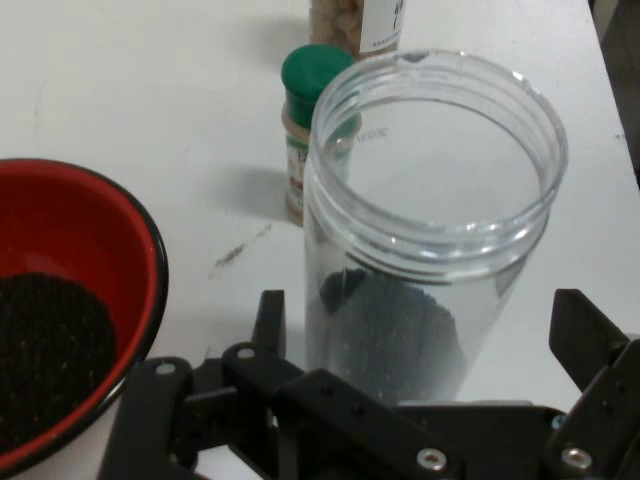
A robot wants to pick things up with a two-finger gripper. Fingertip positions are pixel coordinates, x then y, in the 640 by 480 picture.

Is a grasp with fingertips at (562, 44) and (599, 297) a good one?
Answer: No

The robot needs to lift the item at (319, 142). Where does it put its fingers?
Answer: [[272, 144], [613, 159]]

